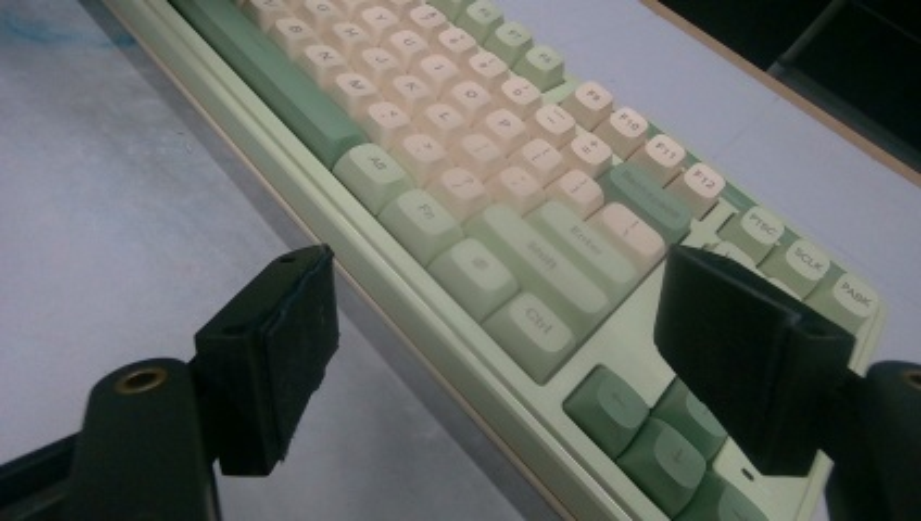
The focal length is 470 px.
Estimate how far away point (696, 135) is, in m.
0.287
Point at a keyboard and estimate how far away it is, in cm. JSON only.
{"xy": [496, 192], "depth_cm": 16.1}
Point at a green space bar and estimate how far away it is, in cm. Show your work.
Position in the image: (296, 98)
Endpoints: (249, 89), (283, 55)
Apparent size = √((283 − 249)² + (89 − 55)²) = 48 px
True size ≈ 1.7 cm
Depth = focal length × true size / apparent size = 470 × 1.7 / 48 = 16.6 cm
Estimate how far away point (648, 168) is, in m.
0.188
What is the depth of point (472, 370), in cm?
12.8
